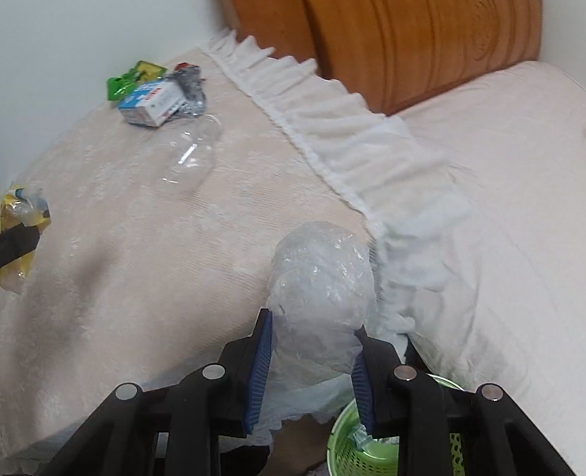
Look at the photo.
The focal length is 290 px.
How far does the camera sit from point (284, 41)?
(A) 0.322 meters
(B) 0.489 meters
B
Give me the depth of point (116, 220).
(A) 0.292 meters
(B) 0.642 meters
A
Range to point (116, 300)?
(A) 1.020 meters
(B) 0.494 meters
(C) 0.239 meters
C
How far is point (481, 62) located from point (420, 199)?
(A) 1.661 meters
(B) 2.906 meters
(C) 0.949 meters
C
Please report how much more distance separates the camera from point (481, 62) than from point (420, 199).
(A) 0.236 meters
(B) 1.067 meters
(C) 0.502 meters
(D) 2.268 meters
C
